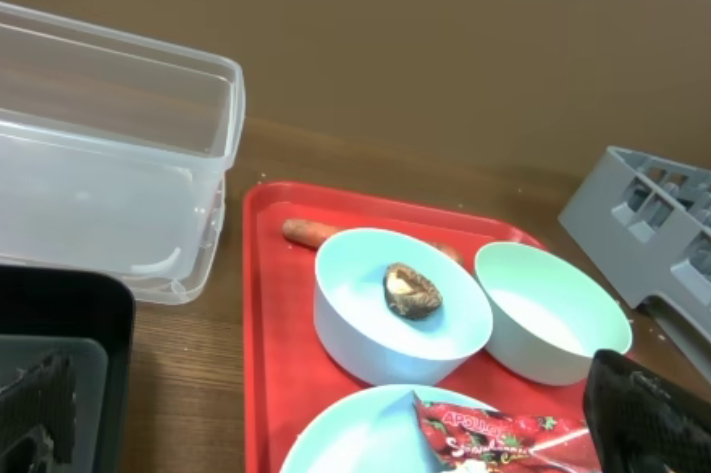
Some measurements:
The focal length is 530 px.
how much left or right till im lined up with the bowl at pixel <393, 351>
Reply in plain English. Measured left/right from the fingertips, the bowl at pixel <393, 351> sits 3.2 cm right.
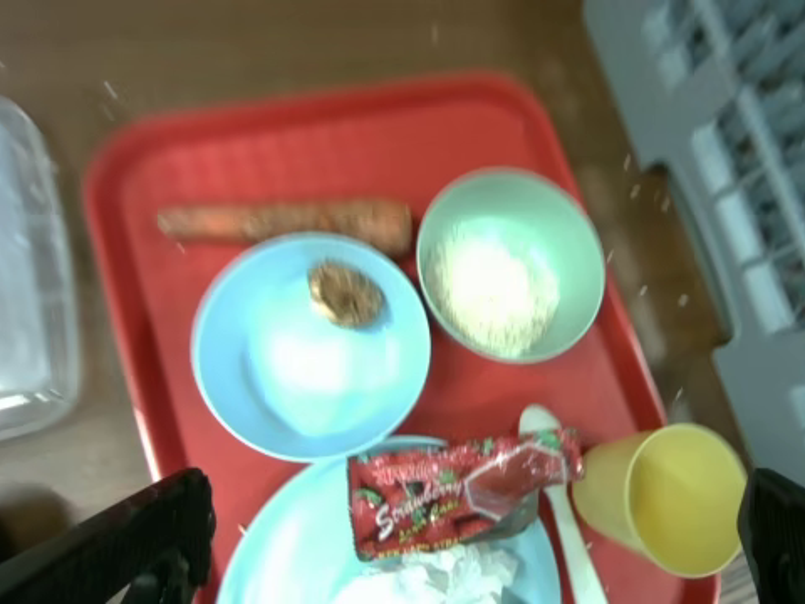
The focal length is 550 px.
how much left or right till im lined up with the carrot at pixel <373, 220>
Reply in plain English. Measured left/right from the fingertips, the carrot at pixel <373, 220> sits 6.3 cm left.
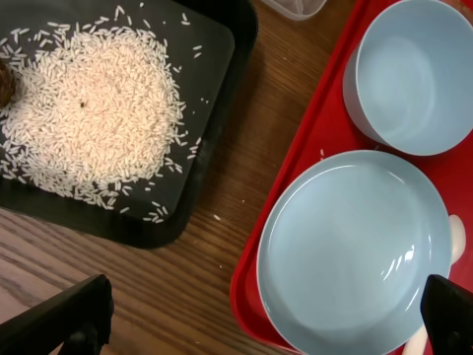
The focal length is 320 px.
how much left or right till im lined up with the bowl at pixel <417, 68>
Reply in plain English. Measured left/right from the fingertips, the bowl at pixel <417, 68> sits 13.6 cm right.
